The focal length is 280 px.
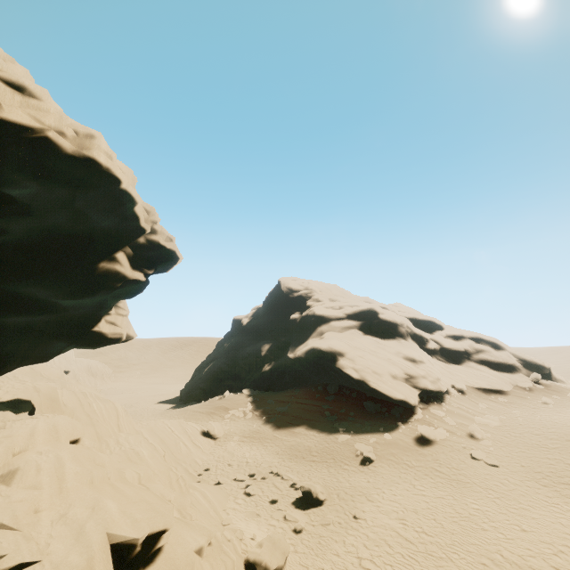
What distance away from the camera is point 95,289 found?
10.4 metres

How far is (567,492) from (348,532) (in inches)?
524

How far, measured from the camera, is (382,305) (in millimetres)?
40969

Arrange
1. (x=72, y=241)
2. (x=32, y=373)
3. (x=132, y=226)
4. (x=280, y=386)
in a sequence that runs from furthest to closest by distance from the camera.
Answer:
1. (x=280, y=386)
2. (x=32, y=373)
3. (x=132, y=226)
4. (x=72, y=241)

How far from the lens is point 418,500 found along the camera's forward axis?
51.2ft

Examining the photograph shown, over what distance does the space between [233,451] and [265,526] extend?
34.6 feet

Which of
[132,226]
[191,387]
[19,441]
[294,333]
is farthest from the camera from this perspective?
[191,387]

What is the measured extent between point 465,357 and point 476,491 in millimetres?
24640

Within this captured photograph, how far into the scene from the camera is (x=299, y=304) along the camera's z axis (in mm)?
49750

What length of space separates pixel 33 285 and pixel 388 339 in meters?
34.1

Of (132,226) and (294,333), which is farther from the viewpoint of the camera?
(294,333)

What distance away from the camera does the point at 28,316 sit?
9.93 metres

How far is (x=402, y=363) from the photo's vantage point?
3011cm

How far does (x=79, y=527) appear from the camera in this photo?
530 cm

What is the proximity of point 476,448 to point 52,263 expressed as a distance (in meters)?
27.8

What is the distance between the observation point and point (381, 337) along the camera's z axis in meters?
35.8

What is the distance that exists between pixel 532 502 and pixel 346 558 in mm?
11353

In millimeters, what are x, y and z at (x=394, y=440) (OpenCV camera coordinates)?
(8500, 12108, 22203)

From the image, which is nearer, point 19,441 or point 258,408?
point 19,441

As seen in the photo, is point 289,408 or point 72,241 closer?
point 72,241

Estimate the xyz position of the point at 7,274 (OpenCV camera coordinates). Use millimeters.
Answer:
(-8221, -304, 8445)

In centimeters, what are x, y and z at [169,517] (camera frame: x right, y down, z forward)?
(-250, 503, 618)

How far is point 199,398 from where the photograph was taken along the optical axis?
43.0m
